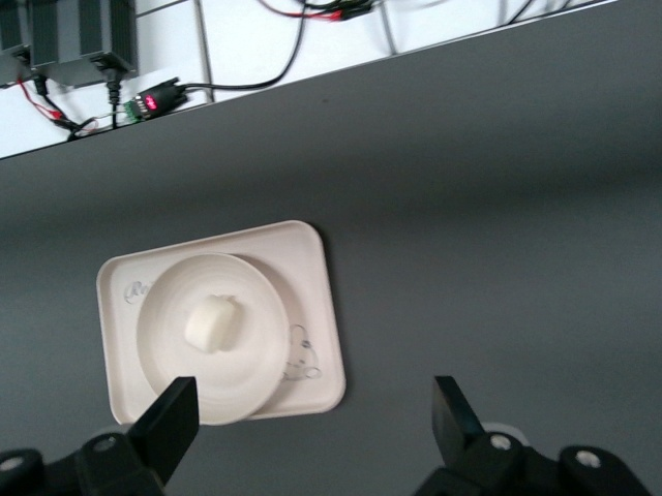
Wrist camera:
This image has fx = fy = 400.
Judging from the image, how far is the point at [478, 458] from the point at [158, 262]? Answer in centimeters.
48.8 centimeters.
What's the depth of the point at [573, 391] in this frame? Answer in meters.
0.407 meters.
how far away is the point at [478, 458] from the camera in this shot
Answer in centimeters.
9.9 centimeters.
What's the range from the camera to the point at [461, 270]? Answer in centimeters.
43.6 centimeters.
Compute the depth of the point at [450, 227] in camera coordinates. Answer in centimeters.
44.0 centimeters.
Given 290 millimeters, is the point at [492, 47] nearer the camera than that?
No.
